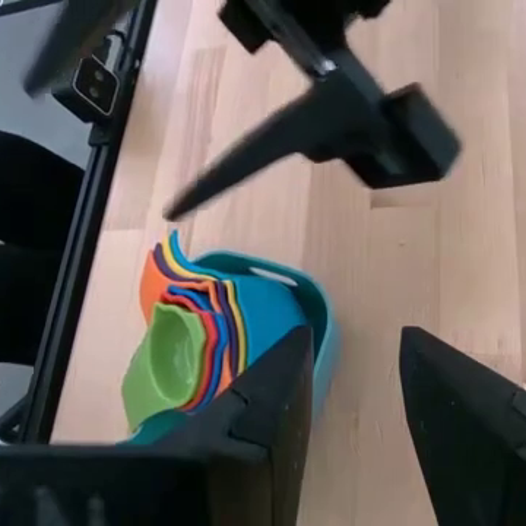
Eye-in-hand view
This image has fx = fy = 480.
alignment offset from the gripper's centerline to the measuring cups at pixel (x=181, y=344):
Left: 8.4 cm, then down: 8.3 cm.
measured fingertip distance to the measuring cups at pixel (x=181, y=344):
18.2 cm.
